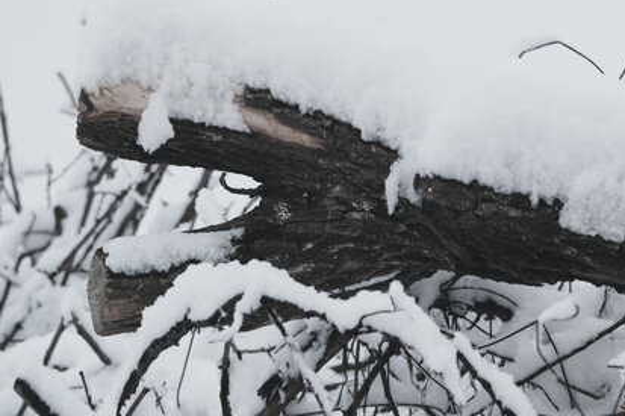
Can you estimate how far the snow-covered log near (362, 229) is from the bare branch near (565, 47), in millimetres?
531 millimetres or so.
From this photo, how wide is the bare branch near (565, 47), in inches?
About 0.2 inches across.
